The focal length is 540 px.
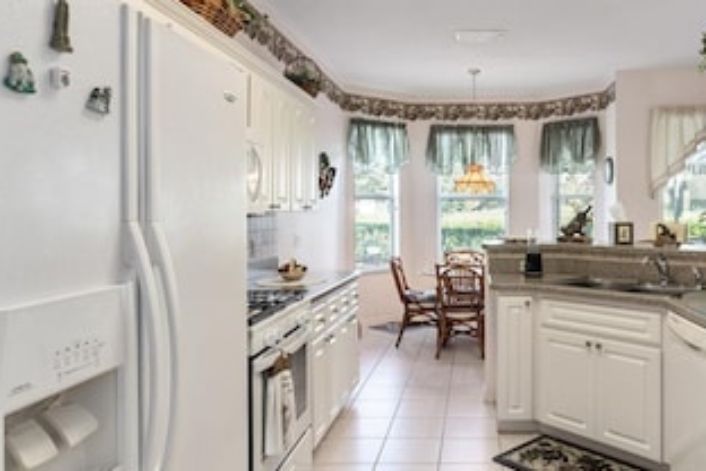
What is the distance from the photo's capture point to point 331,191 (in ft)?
18.3

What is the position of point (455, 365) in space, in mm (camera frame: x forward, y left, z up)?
(4694, -948, -1125)

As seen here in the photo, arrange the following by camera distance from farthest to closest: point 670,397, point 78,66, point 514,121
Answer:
point 514,121
point 670,397
point 78,66

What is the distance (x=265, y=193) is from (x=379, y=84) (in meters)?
3.23

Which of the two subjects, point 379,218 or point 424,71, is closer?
point 424,71

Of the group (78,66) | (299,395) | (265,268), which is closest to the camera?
(78,66)

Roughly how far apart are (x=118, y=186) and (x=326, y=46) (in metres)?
3.85

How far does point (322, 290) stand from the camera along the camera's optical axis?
3122 mm

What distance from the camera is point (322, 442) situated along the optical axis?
332cm

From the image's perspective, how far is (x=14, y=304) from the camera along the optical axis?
910mm

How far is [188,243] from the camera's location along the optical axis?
4.36ft

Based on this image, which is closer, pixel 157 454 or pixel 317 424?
pixel 157 454

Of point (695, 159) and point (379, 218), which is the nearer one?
point (695, 159)

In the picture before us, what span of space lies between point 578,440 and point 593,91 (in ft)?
12.9

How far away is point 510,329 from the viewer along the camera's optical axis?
3197 millimetres

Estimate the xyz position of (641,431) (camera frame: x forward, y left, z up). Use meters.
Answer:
(2.47, -1.44, -0.97)

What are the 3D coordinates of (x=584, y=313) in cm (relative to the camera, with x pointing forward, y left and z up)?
(276, -127, -42)

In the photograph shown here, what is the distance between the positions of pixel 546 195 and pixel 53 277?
5.61m

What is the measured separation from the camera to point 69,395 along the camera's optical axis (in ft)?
3.61

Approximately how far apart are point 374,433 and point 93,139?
275 cm

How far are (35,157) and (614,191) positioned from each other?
4.97m

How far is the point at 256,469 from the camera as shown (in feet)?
7.27

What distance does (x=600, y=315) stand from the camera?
2.66 meters
